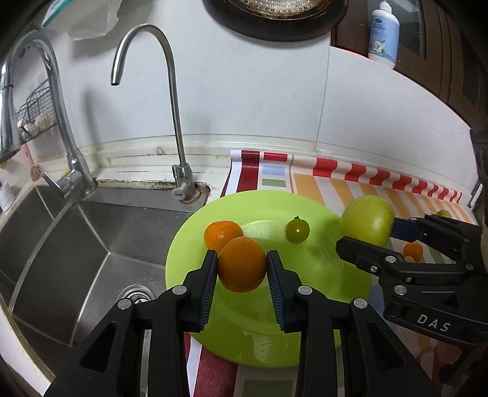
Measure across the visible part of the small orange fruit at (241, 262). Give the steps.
True span ≈ 3.5 cm
Edges: (241, 236), (241, 292)
Span in pixels = 292 − 236 = 56 px
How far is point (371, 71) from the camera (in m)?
0.198
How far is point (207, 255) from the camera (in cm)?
11.1
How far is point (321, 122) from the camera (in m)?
0.287
